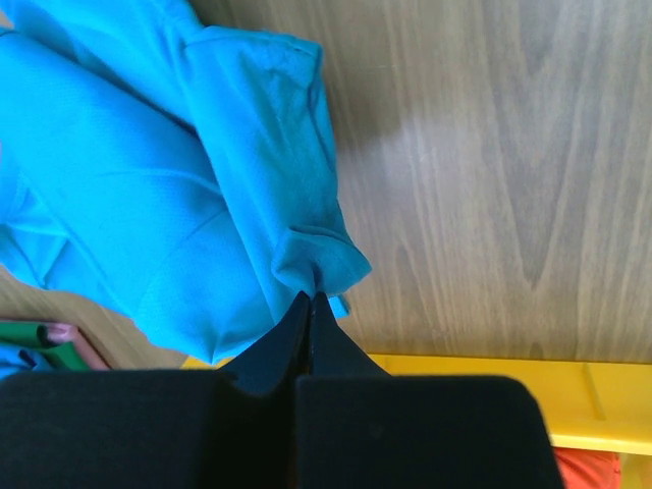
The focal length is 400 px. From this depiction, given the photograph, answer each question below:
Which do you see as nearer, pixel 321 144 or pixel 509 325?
pixel 321 144

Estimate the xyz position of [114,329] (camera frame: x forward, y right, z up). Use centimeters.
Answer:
(37.0, -20.0, -7.4)

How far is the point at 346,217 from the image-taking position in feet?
0.761

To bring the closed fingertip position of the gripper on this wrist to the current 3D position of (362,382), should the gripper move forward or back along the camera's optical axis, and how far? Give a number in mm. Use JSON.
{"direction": "back", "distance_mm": 116}

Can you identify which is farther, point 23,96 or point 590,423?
point 590,423

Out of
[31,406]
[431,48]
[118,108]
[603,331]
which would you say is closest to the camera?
[31,406]

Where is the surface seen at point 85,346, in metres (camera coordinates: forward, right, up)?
(0.383, -0.236, -0.094)

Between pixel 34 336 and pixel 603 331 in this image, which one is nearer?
pixel 603 331

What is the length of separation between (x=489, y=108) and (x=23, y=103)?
0.739ft

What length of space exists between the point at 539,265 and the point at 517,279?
0.015 m

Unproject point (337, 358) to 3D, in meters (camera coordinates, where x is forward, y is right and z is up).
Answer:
(0.085, 0.002, -0.023)

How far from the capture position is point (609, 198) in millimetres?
190

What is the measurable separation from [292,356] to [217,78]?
0.131 meters

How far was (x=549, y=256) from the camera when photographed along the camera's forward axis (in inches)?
8.55

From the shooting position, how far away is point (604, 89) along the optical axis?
0.536 feet

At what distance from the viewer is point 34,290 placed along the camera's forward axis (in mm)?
360

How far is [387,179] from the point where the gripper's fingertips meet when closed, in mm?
90

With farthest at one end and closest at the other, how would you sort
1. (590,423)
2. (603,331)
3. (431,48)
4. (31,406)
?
(603,331) > (590,423) > (431,48) > (31,406)

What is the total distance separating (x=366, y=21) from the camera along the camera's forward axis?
16.9cm

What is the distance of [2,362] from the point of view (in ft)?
1.137

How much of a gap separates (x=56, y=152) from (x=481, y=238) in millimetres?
229

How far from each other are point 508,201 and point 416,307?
9.3cm

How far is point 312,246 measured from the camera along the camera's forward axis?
14.7 cm

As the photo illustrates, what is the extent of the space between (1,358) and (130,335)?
0.342ft

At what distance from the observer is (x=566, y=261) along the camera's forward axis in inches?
8.52

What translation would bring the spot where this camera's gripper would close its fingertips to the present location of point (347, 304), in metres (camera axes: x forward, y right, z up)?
(0.125, 0.019, -0.021)

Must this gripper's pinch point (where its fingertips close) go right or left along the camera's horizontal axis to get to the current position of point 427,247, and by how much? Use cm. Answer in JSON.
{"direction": "right", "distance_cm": 6.3}
